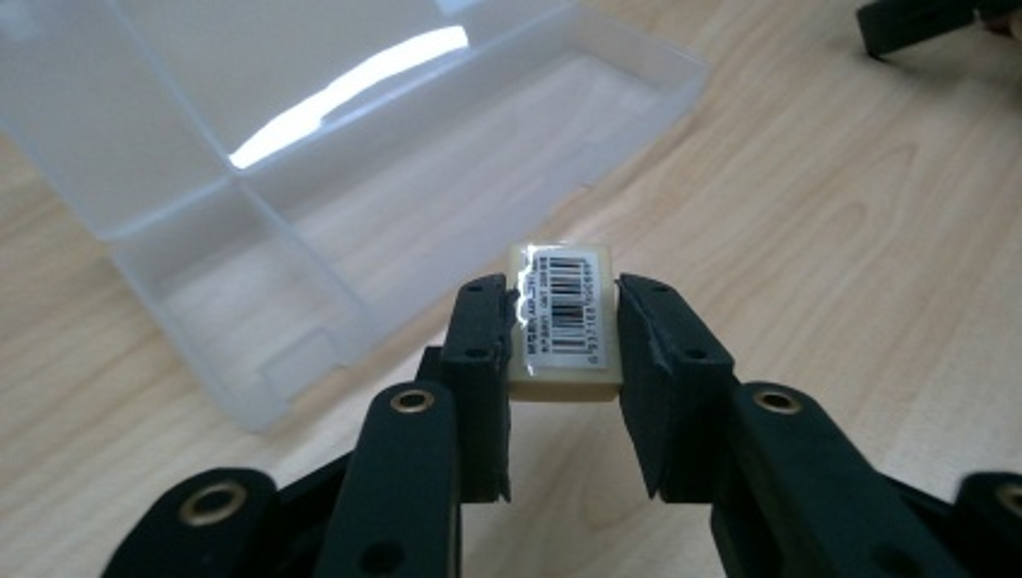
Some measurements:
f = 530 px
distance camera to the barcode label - 11 centimetres
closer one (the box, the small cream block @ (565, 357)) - the small cream block
